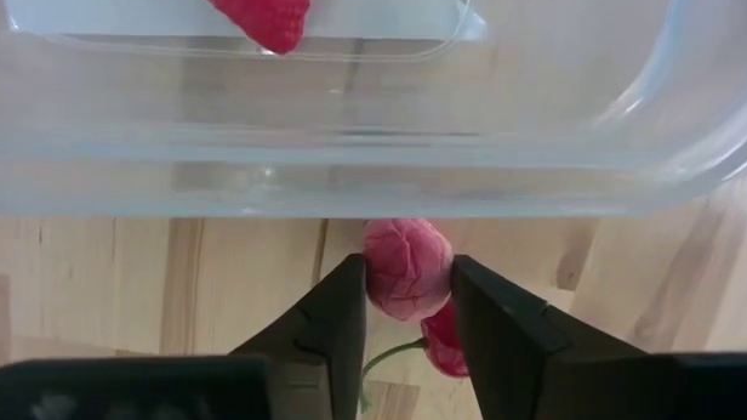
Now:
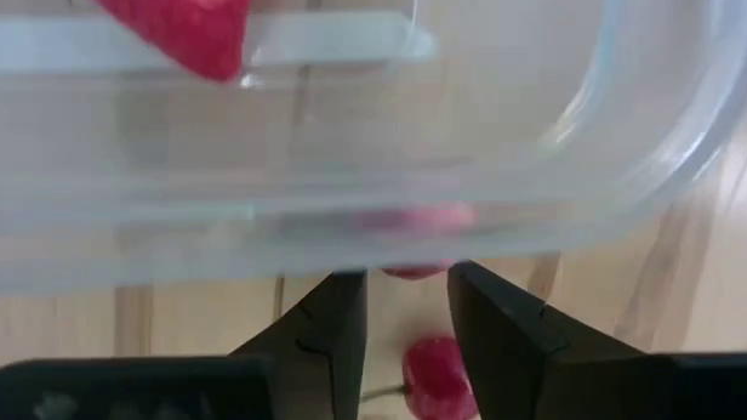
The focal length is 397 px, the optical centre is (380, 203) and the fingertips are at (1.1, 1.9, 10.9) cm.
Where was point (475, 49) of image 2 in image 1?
[527, 35]
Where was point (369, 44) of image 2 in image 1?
[421, 23]
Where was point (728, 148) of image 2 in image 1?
out of view
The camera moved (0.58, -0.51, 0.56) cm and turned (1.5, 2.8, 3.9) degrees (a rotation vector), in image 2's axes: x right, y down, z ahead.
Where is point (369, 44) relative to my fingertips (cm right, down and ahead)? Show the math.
Match in image 1: (421, 23)
Lens distortion: small
Corrected for the turn = (421, 23) rotated by (-1.5, -2.8, -3.9) degrees = (389, 34)
Disparity in x = 389 - 369 = 20 px
Pixels from centre = 389 - 380 = 9 px
Depth = (focal length * move right - pixels from centre * move ahead) / disparity = (397 * 0.58 - 9 * 0.56) / 20 = (230.26 - 5.04) / 20 = 225.22 / 20 = 11.3 cm
Right of the camera = (x - centre x) * depth / focal length = (369 - 380) * 11.3 / 397 = -0.3 cm
Down from the camera = (y - centre y) * depth / focal length = (44 - 203) * 11.3 / 397 = -4.5 cm
From the fingertips = (right, down, depth) - fingertips = (-0.3, -4.5, 11.3) - (1.1, 1.9, 10.9) = (-1.4, -6.4, 0.4) cm
Would the fingertips close on that exact spot? no
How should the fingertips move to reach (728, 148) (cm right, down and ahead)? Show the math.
Match in image 1: out of view, so can't triangulate
Depth by eye: about 12.6 cm
Right of the camera: about 11.2 cm
Down from the camera: about -1.8 cm
From the fingertips = (right, down, depth) - fingertips = (11.2, -1.8, 12.6) - (1.1, 1.9, 10.9) = (10.1, -3.7, 1.7) cm
Would the fingertips close on that exact spot? no
